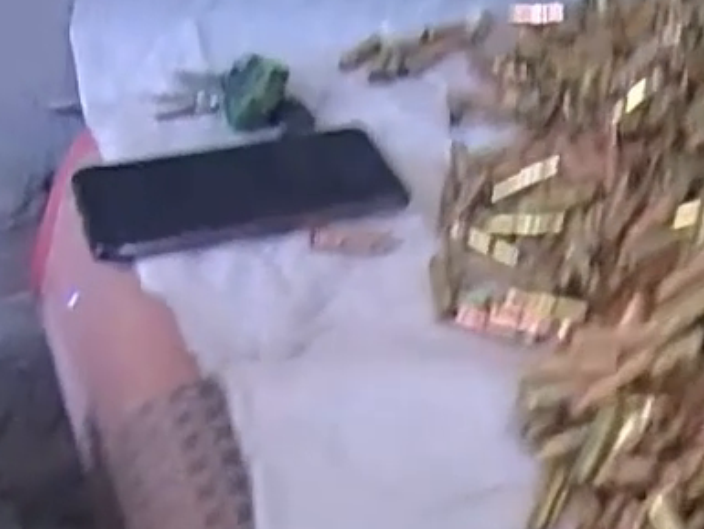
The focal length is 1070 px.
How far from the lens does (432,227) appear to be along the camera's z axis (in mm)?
546

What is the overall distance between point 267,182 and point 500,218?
0.400ft

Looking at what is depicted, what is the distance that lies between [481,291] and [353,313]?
0.061m

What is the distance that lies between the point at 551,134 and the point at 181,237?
220 mm

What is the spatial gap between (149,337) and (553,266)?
0.189 meters

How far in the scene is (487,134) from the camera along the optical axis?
60.8 cm

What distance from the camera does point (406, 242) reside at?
537 millimetres

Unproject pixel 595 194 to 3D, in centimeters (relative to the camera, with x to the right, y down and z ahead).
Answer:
(11.8, -3.4, 52.5)

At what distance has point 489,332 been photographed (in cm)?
49.0

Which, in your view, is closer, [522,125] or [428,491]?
[428,491]

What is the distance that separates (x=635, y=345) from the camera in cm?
44.0

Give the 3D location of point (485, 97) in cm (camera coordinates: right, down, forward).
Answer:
(8.0, -10.0, 64.3)

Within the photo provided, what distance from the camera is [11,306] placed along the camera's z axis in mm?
725

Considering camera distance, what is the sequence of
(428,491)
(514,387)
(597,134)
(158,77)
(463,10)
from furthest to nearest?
1. (463,10)
2. (158,77)
3. (597,134)
4. (514,387)
5. (428,491)

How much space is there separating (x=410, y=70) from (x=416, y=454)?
323 millimetres

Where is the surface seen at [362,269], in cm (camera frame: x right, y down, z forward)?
(0.5, 0.3, 52.6)

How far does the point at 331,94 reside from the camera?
25.56 inches

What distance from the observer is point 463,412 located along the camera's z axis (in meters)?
0.437

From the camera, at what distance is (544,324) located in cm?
48.1

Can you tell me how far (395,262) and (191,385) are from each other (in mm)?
131

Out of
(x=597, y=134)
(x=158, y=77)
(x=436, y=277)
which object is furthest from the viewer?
(x=158, y=77)

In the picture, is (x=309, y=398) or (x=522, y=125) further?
(x=522, y=125)

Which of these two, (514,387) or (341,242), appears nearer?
(514,387)
